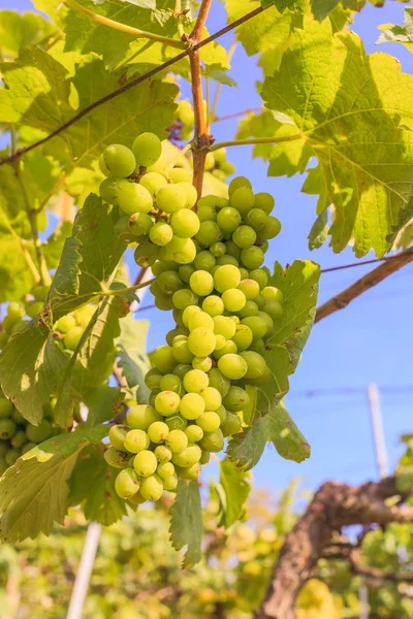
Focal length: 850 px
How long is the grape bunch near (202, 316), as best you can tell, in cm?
19.5 cm.
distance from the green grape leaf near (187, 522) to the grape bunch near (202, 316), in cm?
22.7 cm.
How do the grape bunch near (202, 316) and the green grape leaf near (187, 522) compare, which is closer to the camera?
The grape bunch.
